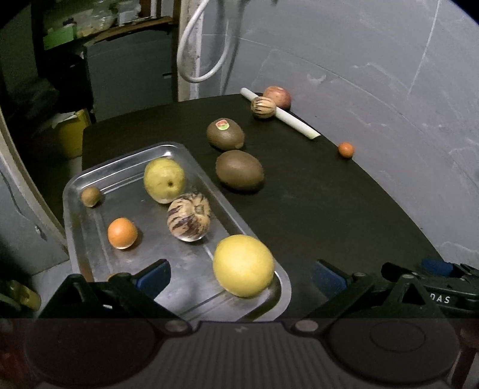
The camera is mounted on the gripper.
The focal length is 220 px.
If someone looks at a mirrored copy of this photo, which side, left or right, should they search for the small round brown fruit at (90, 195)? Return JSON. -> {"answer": "right"}
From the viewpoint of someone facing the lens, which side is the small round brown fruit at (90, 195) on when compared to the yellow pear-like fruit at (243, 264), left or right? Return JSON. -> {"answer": "right"}
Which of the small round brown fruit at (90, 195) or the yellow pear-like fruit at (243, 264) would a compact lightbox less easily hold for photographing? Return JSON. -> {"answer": "the yellow pear-like fruit"}
